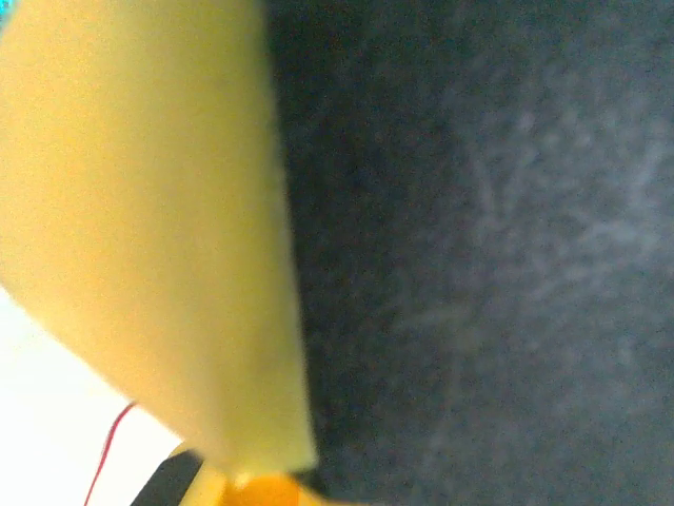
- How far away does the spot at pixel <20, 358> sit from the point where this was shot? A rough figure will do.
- 346 millimetres.
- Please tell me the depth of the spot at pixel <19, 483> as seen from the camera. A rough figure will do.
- 308 millimetres.
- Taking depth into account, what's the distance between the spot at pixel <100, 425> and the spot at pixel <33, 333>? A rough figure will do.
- 101 millimetres.
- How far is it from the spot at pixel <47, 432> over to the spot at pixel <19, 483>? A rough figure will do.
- 36 millimetres.
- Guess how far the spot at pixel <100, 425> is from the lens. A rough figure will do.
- 354 millimetres.
